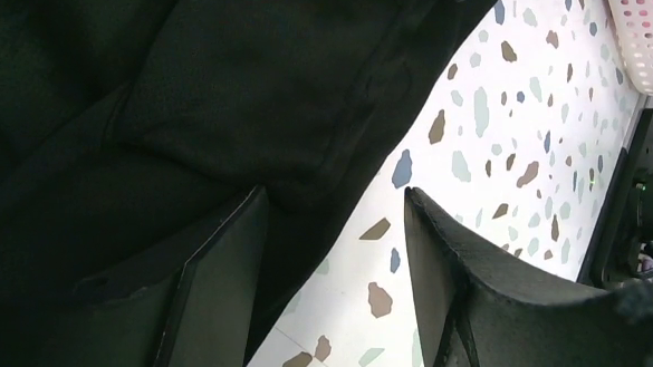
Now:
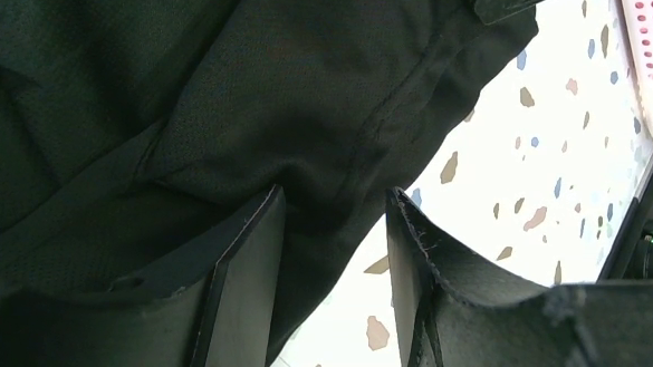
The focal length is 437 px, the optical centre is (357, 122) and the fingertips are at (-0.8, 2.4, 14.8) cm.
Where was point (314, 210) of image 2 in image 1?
[302, 175]
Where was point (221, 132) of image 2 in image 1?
[198, 90]
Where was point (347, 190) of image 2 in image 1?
[334, 151]
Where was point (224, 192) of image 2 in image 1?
[204, 156]
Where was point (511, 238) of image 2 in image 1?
[506, 195]
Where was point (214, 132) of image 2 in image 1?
[190, 90]
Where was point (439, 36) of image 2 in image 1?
out of view
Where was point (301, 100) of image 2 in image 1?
[284, 57]
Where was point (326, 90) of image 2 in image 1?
[312, 46]
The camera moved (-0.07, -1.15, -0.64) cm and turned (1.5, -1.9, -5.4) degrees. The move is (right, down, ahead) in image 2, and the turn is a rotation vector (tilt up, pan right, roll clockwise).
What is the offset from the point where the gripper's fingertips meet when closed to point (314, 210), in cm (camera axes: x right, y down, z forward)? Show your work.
Same point in image 1: (302, 175)
Lens distortion: small
Corrected for the turn = (302, 175) rotated by (-1.5, 1.9, 5.4) degrees = (311, 182)
Parallax in y = 182 − 210 = -28 px
Pixels from centre = 182 − 122 = 60 px
Depth = (focal length × move down − pixels from centre × move ahead) / parallax = (437 × (-1.15) − 60 × (-0.64)) / (-28) = (-502.55 − (-38.4)) / (-28) = -464.15 / (-28) = 16.6 cm
Right of the camera = (x − centre x) × depth / focal length = (314 − 357) × 16.6 / 437 = -1.6 cm
Down from the camera = (y − centre y) × depth / focal length = (210 − 122) × 16.6 / 437 = 3.3 cm
From the fingertips = (right, down, depth) − fingertips = (-1.6, 3.3, 16.6) − (-0.8, 2.4, 14.8) = (-0.8, 0.9, 1.8) cm
Is that point where the fingertips would close? no
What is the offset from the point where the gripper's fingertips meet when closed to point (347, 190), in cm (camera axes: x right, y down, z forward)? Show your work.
Same point in image 1: (334, 151)
Lens distortion: small
Corrected for the turn = (334, 151) rotated by (-1.5, 1.9, 5.4) degrees = (345, 161)
Parallax in y = 161 − 190 = -29 px
Pixels from centre = 161 − 122 = 39 px
Depth = (focal length × move down − pixels from centre × move ahead) / parallax = (437 × (-1.15) − 39 × (-0.64)) / (-29) = (-502.55 − (-24.96)) / (-29) = -477.59 / (-29) = 16.5 cm
Right of the camera = (x − centre x) × depth / focal length = (347 − 357) × 16.5 / 437 = -0.4 cm
Down from the camera = (y − centre y) × depth / focal length = (190 − 122) × 16.5 / 437 = 2.6 cm
From the fingertips = (right, down, depth) − fingertips = (-0.4, 2.6, 16.5) − (-0.8, 2.4, 14.8) = (0.4, 0.2, 1.7) cm
Is that point where the fingertips would close? maybe
